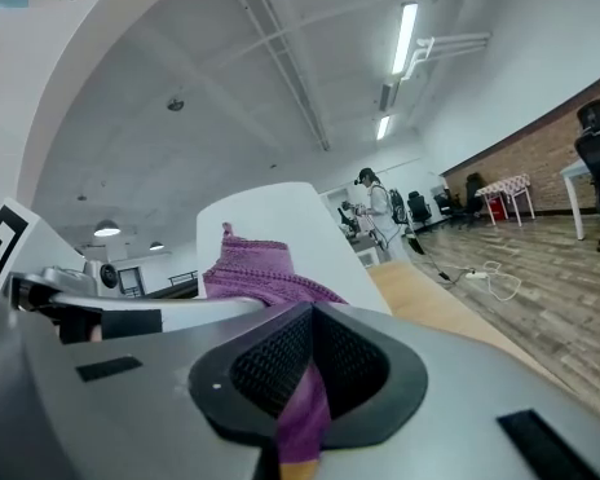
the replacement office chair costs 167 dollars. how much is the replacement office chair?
167 dollars
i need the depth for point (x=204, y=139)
354 centimetres
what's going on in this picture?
a gripper is holding a piece of purple fabric by a white surface, in a big room with a wood-look floor and a person standing in the background.
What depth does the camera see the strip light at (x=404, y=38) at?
134 centimetres
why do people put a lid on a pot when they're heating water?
the lid keeps the heat in so the water boils faster.
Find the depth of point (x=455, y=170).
394 centimetres
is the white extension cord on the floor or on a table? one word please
floor
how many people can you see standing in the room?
there is one person.
